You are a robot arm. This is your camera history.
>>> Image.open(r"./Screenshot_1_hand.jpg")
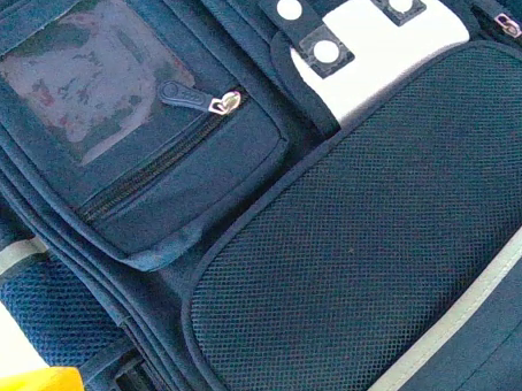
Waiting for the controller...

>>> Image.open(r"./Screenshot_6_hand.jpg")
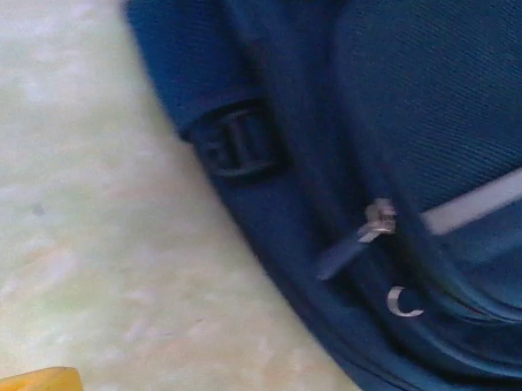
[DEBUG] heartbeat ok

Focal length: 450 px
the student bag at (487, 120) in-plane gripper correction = 73 mm to the right, 19 mm up
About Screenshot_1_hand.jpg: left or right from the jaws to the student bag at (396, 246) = Right
